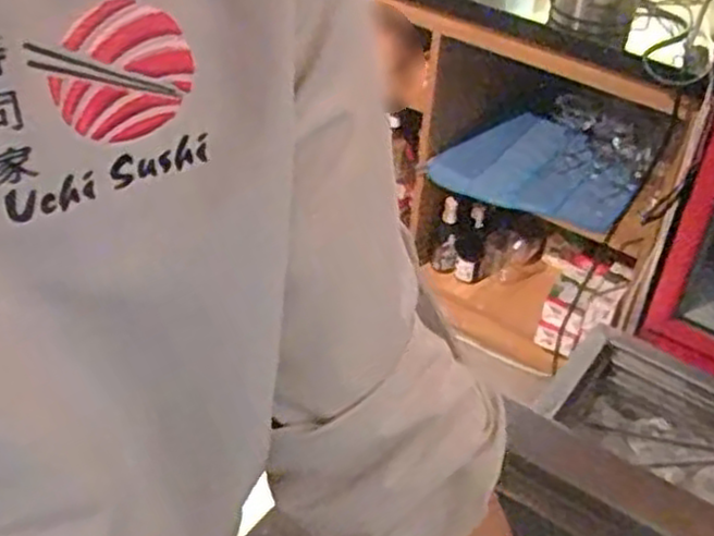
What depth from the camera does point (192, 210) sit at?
0.255 metres

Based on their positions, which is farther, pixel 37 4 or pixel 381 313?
pixel 381 313

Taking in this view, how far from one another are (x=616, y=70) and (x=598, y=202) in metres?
0.354

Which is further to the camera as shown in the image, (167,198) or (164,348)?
(164,348)

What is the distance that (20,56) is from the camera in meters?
0.207

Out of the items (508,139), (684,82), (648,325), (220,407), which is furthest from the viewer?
(508,139)

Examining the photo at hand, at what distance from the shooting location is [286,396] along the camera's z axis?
0.315 metres

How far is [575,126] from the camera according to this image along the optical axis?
157.6 centimetres

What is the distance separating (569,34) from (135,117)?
1.204 meters

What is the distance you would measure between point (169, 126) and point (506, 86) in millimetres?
1534

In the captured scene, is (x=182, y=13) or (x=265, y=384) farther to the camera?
(x=265, y=384)

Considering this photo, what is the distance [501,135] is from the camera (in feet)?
5.596

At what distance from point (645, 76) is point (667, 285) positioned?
0.435 m

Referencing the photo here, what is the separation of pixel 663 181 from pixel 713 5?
0.305 meters

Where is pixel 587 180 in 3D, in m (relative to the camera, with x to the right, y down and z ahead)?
(0.462, -0.176, 1.568)

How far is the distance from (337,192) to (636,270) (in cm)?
131.1

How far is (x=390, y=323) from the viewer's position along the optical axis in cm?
31.9

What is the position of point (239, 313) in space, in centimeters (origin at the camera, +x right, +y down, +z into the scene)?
(-4.1, 1.6, 28.5)

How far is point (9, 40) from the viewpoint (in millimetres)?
204

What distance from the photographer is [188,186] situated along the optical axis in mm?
249

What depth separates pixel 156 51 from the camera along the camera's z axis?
8.93 inches

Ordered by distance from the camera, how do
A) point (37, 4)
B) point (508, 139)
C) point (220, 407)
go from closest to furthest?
point (37, 4), point (220, 407), point (508, 139)

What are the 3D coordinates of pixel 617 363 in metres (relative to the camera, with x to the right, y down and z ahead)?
(0.352, 0.129, 1.057)
